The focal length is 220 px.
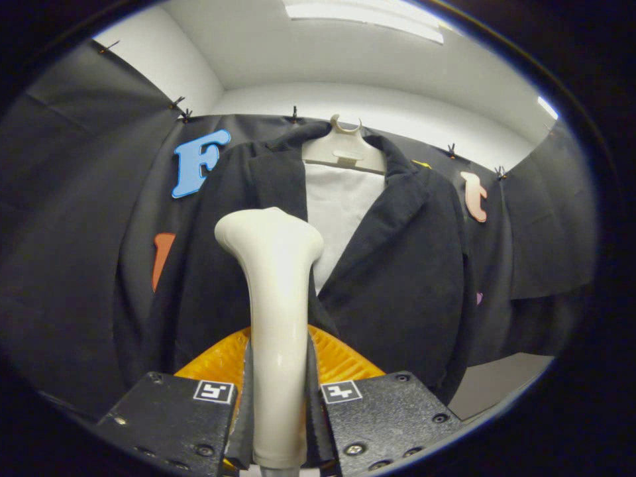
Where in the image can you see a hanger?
(343, 149)

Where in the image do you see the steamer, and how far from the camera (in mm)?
(274, 299), 115 mm

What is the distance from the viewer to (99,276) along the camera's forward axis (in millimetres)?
442

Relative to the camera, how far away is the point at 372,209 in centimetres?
25.0

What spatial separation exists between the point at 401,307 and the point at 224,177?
29.8 cm

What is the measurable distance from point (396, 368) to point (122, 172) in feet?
3.26

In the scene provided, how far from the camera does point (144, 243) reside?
0.60 metres

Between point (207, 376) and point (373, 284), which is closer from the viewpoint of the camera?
point (207, 376)

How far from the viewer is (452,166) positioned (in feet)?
2.82

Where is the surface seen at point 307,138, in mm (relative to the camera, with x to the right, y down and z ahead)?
(-12, -189, 322)

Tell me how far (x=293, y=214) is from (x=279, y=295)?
0.14m

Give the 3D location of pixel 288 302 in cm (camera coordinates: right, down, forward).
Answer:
(-1.6, 4.1, 11.6)

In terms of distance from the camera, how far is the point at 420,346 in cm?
20.2

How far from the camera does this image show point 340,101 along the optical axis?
3.816 feet

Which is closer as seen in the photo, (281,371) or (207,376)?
(207,376)

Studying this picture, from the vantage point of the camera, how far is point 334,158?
314mm

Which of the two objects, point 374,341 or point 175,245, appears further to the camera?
point 175,245

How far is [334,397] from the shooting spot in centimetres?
5.9

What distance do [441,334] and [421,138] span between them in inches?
45.23

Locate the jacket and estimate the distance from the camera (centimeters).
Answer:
(403, 265), 23.9 centimeters
